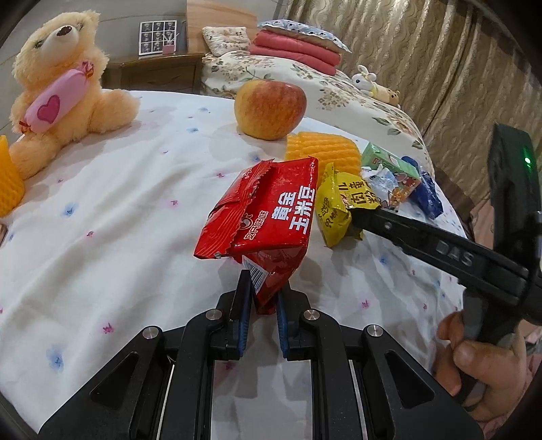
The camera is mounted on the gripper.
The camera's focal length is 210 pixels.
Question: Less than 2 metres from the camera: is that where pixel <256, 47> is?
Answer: Yes

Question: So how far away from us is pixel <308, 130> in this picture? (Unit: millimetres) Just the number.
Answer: 306

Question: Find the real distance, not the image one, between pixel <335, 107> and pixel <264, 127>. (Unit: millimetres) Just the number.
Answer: 786

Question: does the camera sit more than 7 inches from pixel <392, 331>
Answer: No

